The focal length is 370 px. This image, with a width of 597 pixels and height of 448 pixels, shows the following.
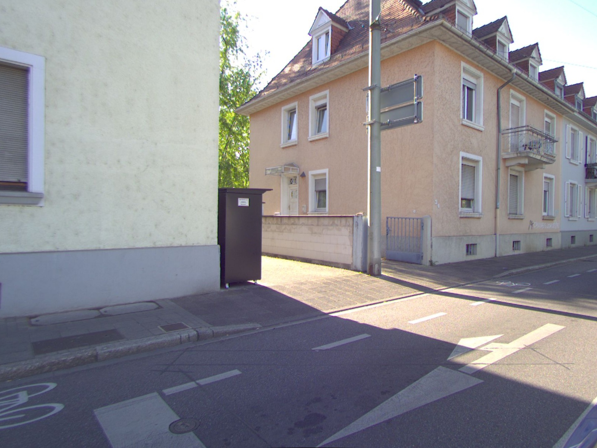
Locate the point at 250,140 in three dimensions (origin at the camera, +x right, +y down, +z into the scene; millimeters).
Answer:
(-2684, -4511, 20994)

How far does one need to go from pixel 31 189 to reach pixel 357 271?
701 centimetres

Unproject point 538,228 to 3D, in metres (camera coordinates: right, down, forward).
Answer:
(11.65, 0.20, 17.63)

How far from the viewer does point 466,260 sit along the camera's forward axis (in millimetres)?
12693

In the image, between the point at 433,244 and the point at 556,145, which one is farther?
the point at 556,145

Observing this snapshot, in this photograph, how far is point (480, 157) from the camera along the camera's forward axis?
13993mm

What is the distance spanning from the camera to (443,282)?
29.9 feet

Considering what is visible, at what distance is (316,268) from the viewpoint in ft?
33.2

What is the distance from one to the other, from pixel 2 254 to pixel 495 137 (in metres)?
15.6

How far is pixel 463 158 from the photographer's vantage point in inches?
527

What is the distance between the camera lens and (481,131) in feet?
45.3

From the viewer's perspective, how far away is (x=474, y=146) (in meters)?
13.6

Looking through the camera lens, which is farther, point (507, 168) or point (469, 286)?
point (507, 168)

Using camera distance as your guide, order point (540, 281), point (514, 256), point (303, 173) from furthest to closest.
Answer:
point (303, 173)
point (514, 256)
point (540, 281)

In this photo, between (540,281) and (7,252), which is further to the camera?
(540,281)

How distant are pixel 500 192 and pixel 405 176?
4.88 meters

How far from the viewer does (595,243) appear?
74.9ft

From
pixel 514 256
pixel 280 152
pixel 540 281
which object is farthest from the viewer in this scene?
pixel 280 152

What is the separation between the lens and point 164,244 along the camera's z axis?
6.68m

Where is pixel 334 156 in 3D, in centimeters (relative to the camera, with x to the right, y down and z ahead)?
(151, -276, 1560)

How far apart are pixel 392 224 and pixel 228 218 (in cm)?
745

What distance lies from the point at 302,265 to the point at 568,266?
30.8 ft

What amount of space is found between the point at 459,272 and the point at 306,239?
463cm
